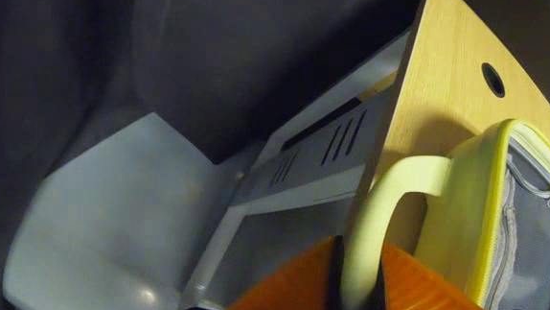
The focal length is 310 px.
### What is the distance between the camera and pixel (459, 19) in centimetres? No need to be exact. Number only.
34

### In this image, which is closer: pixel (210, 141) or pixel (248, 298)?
pixel (248, 298)

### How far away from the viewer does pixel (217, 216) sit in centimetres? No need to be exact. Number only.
89

